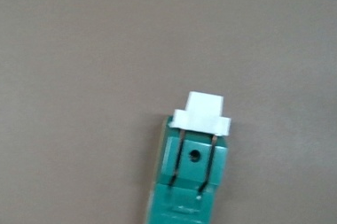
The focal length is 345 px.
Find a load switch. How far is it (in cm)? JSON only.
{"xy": [185, 200], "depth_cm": 24.4}
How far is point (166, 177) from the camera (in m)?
0.235
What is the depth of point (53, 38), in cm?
29.0
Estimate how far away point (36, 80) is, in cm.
28.8
